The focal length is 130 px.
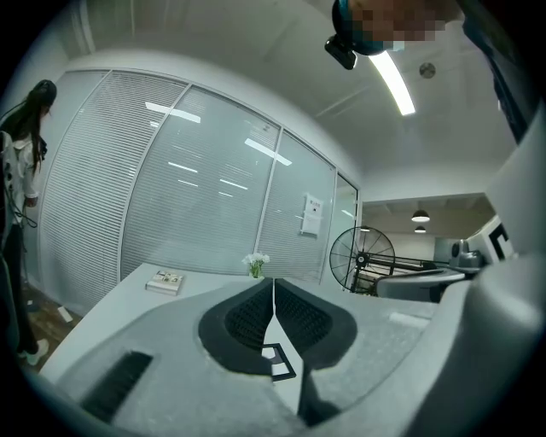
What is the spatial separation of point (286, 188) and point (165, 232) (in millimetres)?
1165

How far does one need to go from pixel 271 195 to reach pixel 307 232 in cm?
63.2

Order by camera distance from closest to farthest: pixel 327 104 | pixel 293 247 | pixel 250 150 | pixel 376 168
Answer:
pixel 250 150, pixel 293 247, pixel 327 104, pixel 376 168

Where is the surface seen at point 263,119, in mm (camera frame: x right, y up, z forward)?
(-111, 1071, 1209)

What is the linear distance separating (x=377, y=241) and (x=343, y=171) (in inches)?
51.44

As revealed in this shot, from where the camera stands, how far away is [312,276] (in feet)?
5.151

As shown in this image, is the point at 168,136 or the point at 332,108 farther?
the point at 332,108

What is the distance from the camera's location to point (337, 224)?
6.276 feet

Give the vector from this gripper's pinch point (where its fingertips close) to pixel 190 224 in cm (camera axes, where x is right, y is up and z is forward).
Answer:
(-63.7, -0.3, 77.3)

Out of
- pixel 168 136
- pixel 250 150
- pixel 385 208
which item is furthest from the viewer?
pixel 385 208

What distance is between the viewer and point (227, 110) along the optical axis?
1004 mm

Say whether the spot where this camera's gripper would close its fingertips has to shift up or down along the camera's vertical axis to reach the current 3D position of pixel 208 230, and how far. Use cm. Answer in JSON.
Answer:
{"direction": "down", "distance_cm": 5.9}

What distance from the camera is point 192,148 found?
871mm

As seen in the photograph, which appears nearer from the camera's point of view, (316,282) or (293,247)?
(293,247)

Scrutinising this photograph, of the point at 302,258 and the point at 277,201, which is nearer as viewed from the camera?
the point at 277,201

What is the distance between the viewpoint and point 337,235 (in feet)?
6.287

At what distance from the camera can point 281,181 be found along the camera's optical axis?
4.316 ft

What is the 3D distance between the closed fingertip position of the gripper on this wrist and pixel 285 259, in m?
1.298

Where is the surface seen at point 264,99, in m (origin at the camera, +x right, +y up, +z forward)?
(-0.111, 1.400, 1.217)

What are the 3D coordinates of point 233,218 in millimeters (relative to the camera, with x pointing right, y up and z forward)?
(-338, -11, 1059)

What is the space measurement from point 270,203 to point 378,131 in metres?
2.793

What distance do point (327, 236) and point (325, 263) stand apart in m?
0.379

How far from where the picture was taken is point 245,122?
110.4 cm

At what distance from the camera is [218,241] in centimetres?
99.1

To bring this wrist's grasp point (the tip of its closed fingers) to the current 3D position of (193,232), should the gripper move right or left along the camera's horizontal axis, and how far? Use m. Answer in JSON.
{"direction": "left", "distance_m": 0.622}

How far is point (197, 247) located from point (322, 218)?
4.897ft

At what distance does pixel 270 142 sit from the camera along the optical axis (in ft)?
4.124
